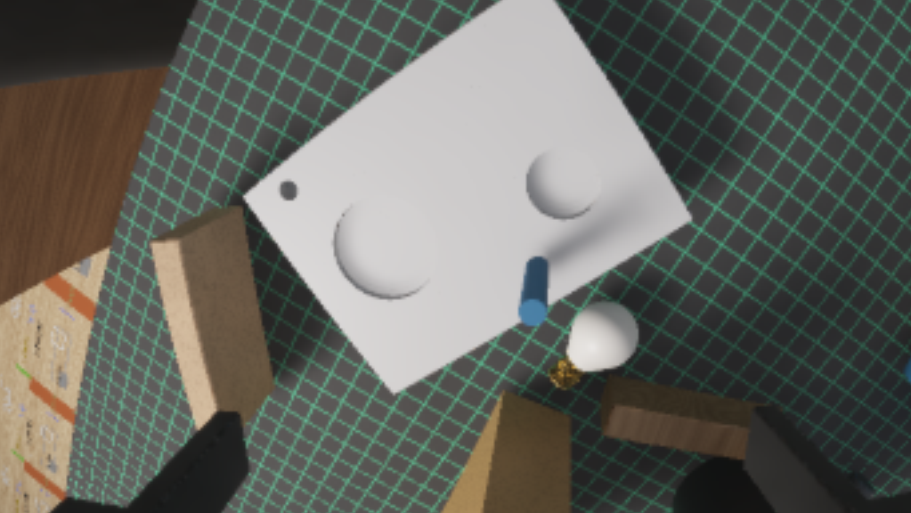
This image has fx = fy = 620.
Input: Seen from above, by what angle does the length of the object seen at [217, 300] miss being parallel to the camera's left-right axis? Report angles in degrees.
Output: Roughly 86 deg.
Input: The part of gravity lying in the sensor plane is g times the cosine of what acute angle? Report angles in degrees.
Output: Roughly 69 deg.
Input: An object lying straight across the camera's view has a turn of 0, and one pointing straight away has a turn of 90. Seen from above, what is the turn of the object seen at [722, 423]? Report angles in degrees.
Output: Roughly 10 deg.
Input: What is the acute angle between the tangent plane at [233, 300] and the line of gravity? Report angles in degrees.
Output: Roughly 0 deg.
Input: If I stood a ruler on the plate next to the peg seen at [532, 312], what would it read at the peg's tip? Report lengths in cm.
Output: Roughly 3.9cm.
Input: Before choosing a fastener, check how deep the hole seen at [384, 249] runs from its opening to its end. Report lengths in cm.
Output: Roughly 0.4cm.
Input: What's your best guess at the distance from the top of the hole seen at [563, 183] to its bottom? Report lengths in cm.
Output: Roughly 0.5cm.
